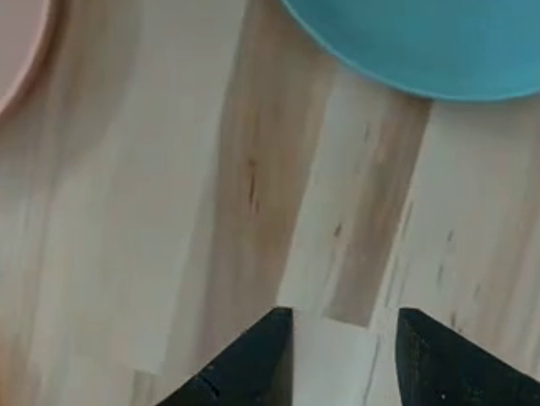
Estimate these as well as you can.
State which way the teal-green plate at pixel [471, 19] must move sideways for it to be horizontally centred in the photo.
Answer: Left
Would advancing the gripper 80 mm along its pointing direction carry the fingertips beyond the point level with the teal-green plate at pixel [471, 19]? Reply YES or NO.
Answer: NO
